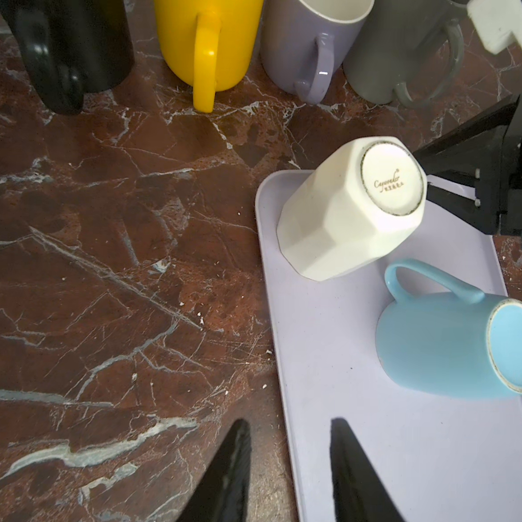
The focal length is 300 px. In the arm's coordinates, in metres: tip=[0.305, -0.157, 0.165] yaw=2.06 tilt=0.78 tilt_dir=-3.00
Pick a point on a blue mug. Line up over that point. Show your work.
Blue mug: pixel (443, 346)
Spot straight below the gripper: (224, 385)
Gap right in the image ~ 0.147 m
Gap up in the image ~ 0.026 m
Image right, in the arm's axes = (cos(yaw), sin(yaw)) = (cos(2.06), sin(2.06)) = (-0.470, 0.883)
Image up, in the arm's axes = (-sin(yaw), cos(yaw)) = (-0.883, -0.470)
Move = gap right * image right + gap up * image up = 0.147 * (-0.470, 0.883) + 0.026 * (-0.883, -0.470) = (-0.092, 0.118) m
Target = tip + move = (0.305, -0.157) + (-0.092, 0.118) = (0.213, -0.039) m
Length of the move = sqrt((-0.092)**2 + 0.118**2) = 0.150 m
Already lined up (within 0.02 m)? 0.150 >= 0.02, so no
